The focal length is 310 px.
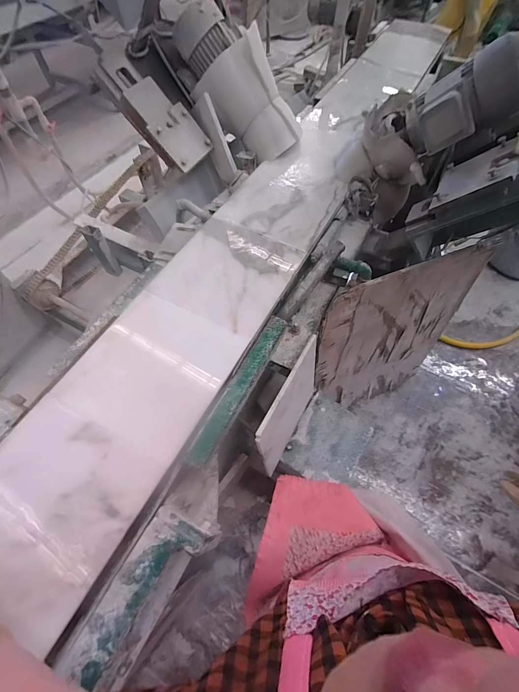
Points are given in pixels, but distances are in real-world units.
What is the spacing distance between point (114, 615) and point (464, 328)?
72.30 inches

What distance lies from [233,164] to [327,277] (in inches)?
20.75

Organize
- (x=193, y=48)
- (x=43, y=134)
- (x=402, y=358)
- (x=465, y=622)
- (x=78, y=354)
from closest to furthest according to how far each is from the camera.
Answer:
(x=465, y=622)
(x=78, y=354)
(x=193, y=48)
(x=402, y=358)
(x=43, y=134)

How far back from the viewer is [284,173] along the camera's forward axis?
984mm

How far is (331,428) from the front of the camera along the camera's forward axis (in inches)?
39.59

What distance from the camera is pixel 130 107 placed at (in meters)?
0.88

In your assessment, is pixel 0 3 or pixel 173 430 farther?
pixel 0 3

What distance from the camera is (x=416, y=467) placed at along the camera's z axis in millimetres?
1272

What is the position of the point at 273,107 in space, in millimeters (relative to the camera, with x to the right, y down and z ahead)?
(44, -755, 966)

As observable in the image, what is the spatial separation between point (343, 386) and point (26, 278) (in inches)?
56.21

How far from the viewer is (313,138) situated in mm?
1239

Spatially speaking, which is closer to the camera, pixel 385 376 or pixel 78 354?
pixel 78 354

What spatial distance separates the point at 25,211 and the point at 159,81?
67.11 inches

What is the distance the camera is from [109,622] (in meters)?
0.48

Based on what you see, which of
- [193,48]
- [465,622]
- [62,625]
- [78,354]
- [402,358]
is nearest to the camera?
[465,622]

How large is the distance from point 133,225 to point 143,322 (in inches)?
52.81

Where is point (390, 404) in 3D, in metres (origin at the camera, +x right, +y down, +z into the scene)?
(0.610, 0.274, 1.421)

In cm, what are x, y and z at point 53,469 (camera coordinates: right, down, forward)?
(-37.2, 22.3, 55.3)

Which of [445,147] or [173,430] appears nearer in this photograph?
[173,430]

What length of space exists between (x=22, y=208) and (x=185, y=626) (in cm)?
254.0

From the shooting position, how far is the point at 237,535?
3.778 ft

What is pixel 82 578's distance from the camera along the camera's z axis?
47.7 centimetres

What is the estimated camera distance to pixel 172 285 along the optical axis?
0.77 m
